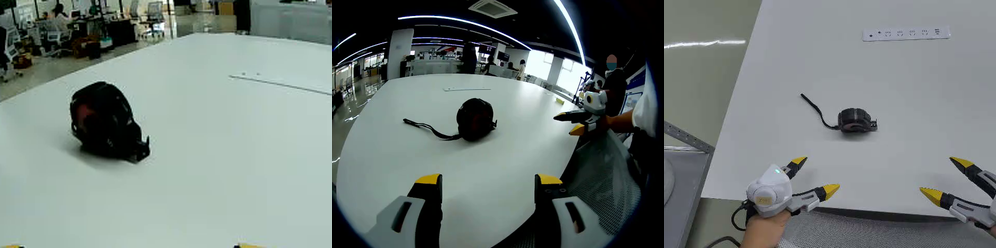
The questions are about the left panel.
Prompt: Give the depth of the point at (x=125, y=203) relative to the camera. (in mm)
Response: ~249 millimetres

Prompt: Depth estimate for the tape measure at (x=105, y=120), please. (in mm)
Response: ~298 millimetres

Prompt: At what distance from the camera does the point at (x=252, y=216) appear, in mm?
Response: ~219 millimetres

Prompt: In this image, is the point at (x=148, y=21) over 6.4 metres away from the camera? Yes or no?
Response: no

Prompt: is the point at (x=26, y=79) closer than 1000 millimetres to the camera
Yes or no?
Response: no

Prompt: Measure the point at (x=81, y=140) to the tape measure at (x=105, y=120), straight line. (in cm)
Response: ~7.5 centimetres

